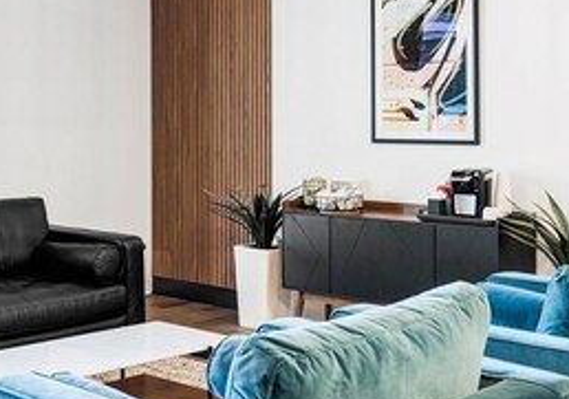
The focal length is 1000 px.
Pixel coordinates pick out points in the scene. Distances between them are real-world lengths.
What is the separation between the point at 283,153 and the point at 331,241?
92cm

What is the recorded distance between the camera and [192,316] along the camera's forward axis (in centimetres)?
629

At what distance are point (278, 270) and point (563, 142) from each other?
181cm

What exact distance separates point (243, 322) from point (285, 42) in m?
1.74

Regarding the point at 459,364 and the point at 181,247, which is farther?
the point at 181,247

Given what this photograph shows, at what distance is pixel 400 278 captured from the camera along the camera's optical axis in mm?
5260

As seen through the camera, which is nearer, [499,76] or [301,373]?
[301,373]

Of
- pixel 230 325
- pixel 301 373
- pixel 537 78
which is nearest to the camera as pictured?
pixel 301 373

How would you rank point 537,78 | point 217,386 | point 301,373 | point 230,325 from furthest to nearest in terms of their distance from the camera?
point 230,325 > point 537,78 > point 217,386 > point 301,373

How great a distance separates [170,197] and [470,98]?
2422 millimetres

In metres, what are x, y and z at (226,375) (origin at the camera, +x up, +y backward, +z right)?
(-0.38, -2.19, -0.13)

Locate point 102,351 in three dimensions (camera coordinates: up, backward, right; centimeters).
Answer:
(-58, -379, -70)

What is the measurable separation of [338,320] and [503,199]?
3.25 m

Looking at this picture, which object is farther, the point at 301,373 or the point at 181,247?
the point at 181,247

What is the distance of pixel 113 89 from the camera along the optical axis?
6732 millimetres

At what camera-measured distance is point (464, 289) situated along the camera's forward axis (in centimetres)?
230

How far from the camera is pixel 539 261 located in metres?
5.15

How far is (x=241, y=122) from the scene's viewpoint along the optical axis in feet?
21.2

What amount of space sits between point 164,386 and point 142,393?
95 mm

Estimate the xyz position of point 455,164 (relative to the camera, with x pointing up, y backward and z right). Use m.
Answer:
(0.19, -5.48, 0.92)

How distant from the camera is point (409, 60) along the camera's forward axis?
5.60 m

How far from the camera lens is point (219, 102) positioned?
6.58 metres

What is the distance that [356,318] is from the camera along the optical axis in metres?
2.08
